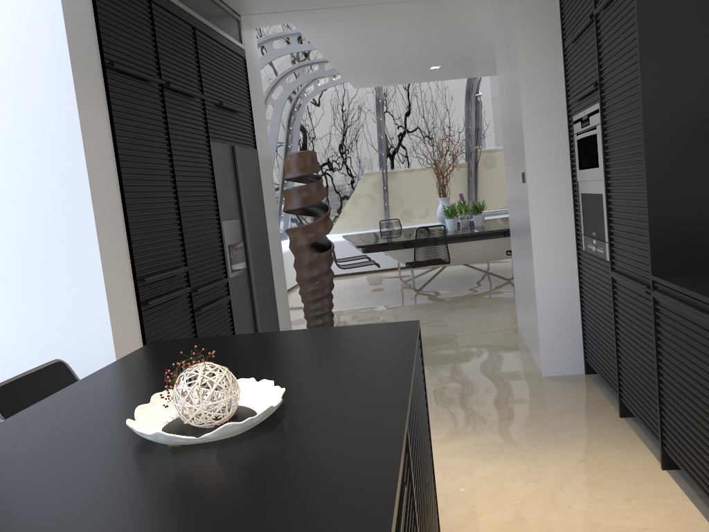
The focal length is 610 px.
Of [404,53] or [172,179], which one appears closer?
[172,179]

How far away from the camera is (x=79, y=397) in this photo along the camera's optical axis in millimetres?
1647

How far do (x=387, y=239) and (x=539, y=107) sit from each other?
3.98 meters

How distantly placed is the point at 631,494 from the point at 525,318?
2.43 m

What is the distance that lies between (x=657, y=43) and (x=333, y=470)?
226cm

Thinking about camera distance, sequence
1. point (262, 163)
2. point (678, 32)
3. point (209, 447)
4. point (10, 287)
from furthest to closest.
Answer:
point (262, 163), point (10, 287), point (678, 32), point (209, 447)

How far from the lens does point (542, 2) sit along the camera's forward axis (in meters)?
3.81

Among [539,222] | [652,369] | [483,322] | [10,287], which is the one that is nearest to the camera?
[652,369]

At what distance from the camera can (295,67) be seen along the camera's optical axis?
8.52m

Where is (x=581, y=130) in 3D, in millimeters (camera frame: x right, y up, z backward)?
(1299, 776, -3518)

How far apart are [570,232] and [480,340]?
1.56 m

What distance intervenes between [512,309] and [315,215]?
2.27 metres

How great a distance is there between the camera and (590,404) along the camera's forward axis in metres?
3.50

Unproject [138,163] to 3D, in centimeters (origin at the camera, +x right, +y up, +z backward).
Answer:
(-113, 53, -321)

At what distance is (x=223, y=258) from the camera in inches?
167

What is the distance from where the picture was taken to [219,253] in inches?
164

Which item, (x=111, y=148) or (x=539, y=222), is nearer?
(x=111, y=148)

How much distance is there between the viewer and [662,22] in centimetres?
244

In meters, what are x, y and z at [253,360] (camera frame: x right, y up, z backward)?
(-0.31, -0.28, -1.85)

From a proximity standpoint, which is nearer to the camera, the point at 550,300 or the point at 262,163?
the point at 550,300

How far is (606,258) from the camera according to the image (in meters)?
3.25

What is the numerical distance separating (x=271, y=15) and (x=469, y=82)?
5.75 meters

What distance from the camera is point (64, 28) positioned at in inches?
106
